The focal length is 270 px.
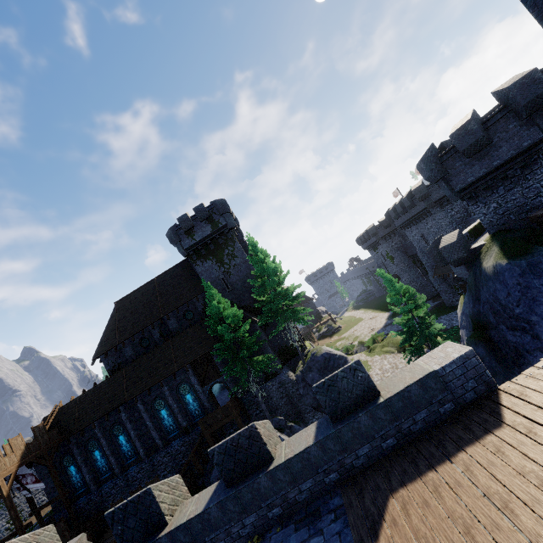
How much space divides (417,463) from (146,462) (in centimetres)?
3033

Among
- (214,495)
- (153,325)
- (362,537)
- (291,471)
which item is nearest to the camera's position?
(362,537)

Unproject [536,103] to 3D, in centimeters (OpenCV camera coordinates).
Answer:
(1312, -829, 1344)

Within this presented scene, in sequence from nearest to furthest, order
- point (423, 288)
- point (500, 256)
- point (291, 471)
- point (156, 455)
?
point (291, 471) < point (500, 256) < point (156, 455) < point (423, 288)

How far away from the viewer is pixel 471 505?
4.14 metres

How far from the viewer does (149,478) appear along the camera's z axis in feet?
86.5

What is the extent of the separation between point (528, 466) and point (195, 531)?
22.1 ft

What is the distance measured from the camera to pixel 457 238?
18875 mm

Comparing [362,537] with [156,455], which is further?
[156,455]

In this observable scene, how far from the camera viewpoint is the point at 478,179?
653 inches

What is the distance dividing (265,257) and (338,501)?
20.1 meters

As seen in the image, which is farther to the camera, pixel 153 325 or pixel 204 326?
pixel 153 325

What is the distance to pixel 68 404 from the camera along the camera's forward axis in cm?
2970

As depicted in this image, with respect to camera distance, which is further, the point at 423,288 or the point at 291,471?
the point at 423,288

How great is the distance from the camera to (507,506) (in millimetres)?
3850

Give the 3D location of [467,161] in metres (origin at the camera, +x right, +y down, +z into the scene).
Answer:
(12.04, -6.73, 16.64)

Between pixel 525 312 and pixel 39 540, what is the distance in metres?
21.6

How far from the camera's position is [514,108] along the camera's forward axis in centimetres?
1403

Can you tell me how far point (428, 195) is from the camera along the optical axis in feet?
109

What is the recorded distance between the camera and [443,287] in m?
40.6

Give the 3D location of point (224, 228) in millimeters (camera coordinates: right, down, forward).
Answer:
(-5471, -4978, 31547)

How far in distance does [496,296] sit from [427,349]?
1468 cm

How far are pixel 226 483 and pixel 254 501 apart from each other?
79 centimetres
